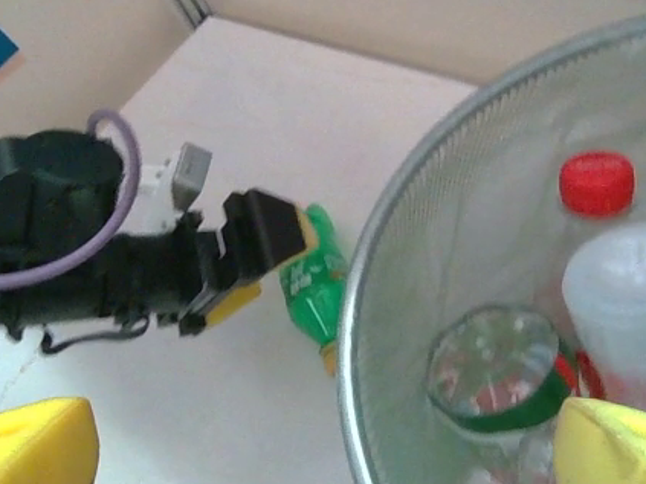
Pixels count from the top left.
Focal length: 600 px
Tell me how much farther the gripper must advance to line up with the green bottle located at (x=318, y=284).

0.338 m.

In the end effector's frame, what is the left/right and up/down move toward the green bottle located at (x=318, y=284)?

0.004 m to the left and 0.197 m down.

